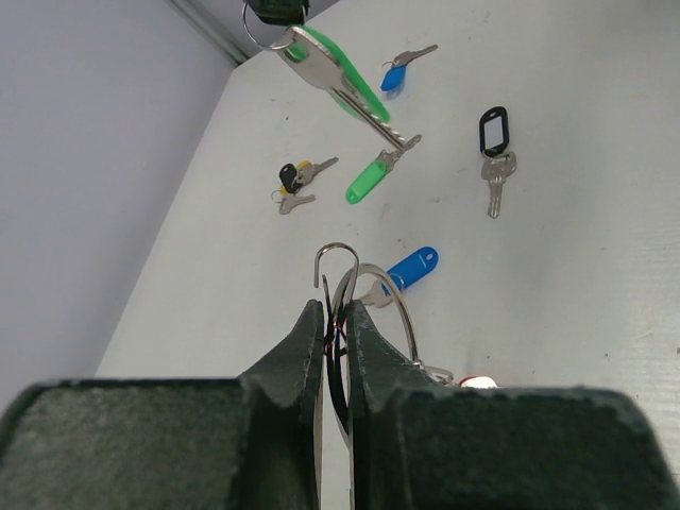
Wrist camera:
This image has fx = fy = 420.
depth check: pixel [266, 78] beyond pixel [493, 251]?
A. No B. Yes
B. Yes

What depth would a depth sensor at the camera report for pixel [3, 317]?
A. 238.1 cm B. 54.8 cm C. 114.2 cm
B. 54.8 cm

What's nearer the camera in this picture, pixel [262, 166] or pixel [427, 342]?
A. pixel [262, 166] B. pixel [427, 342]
B. pixel [427, 342]

